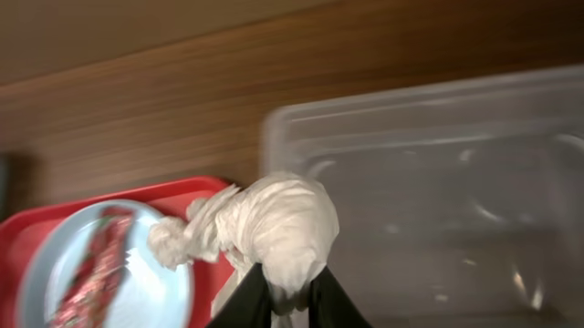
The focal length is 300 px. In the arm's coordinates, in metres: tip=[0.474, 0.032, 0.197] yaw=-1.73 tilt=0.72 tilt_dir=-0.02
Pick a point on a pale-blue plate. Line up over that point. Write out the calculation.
Pale-blue plate: at (151, 304)
Where the gripper would land: (288, 271)
Offset right in the picture ≈ -0.165 m
Offset up in the picture ≈ -0.048 m
Picture right, in the arm's axes = (cos(yaw), sin(yaw)) = (cos(-1.73), sin(-1.73)) = (-0.159, -0.987)
Picture up, in the arm's axes = (-sin(yaw), cos(yaw)) = (0.987, -0.159)
Move = offset right * picture right + offset up * picture up = -0.165 * (-0.159, -0.987) + (-0.048) * (0.987, -0.159) = (-0.021, 0.170) m
Goal = tip + move = (0.474, 0.032) + (-0.021, 0.170) = (0.453, 0.202) m
Length of the move = sqrt((-0.021)^2 + 0.170^2) = 0.171 m
Lined up before the move (within 0.02 m)? 0.171 >= 0.02, so no
